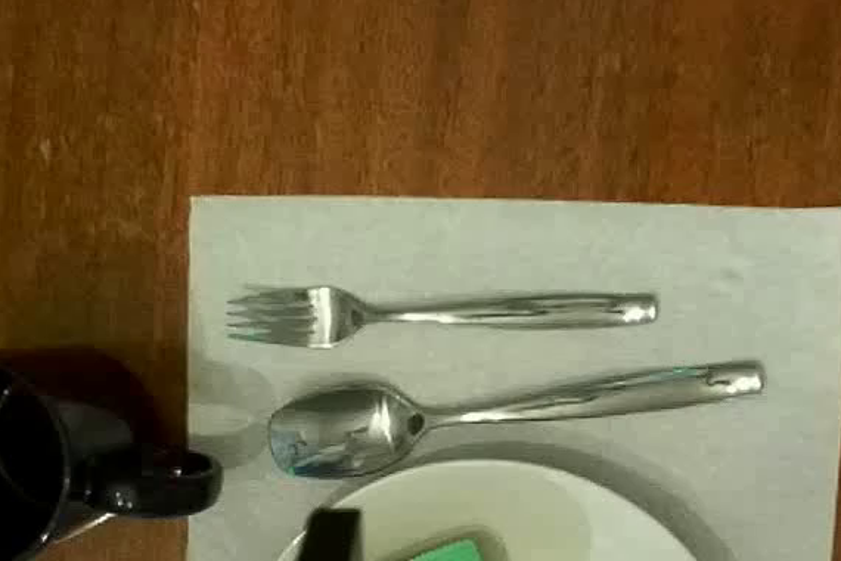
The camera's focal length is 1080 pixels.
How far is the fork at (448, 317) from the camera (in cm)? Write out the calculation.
True size ≈ 17.9 cm
Edge pixels: (230, 317), (655, 317)
Apparent size = 655 - 230 = 425 px
Distance from the camera = focal length · true size / apparent size = 1080 · 17.9 / 425 = 45.5 cm
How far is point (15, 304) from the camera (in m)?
0.483
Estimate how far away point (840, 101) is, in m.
0.440
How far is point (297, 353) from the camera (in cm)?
47.1
